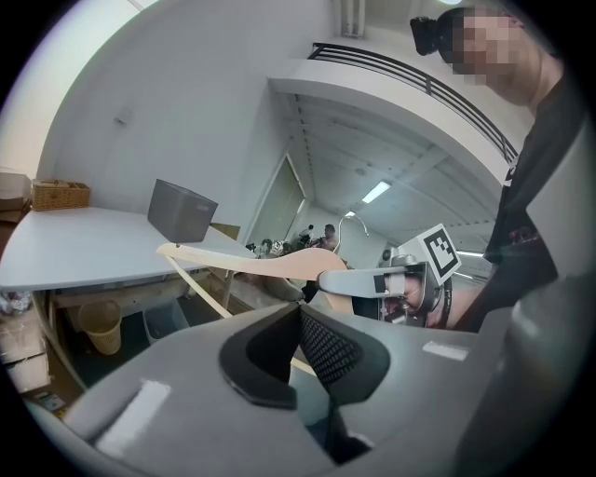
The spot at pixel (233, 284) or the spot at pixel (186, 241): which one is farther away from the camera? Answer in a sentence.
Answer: Between the spot at pixel (233, 284) and the spot at pixel (186, 241), the object deeper in the scene is the spot at pixel (233, 284).
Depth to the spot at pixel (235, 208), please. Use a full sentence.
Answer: The distance from the camera to the spot at pixel (235, 208) comes out to 1.69 meters.
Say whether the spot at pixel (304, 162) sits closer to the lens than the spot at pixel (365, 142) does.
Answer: no
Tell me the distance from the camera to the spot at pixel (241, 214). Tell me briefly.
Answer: The spot at pixel (241, 214) sits 1.89 meters from the camera.
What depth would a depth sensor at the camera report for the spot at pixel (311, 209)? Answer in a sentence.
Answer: The range from the camera to the spot at pixel (311, 209) is 5.13 meters.
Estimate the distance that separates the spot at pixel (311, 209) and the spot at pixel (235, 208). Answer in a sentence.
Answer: The distance of the spot at pixel (311, 209) from the spot at pixel (235, 208) is about 3.73 meters.
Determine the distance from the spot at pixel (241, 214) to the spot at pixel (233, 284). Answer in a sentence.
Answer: The real-world distance between the spot at pixel (241, 214) and the spot at pixel (233, 284) is approximately 1.20 meters.
